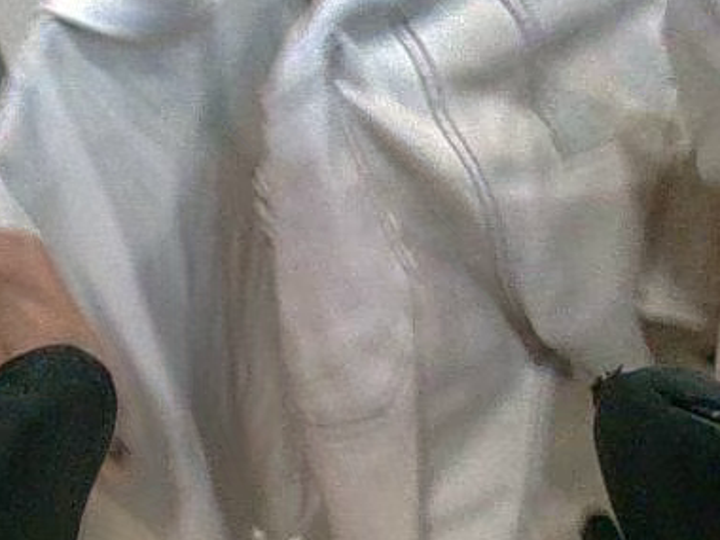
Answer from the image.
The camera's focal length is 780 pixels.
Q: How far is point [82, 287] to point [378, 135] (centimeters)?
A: about 13.9 cm
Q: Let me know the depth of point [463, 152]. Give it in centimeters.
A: about 32.1 cm
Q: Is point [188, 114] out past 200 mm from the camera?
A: yes
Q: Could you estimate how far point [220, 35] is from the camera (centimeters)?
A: about 36.3 cm
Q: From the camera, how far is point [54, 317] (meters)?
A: about 0.304 m
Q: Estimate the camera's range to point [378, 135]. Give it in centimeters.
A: about 31.4 cm
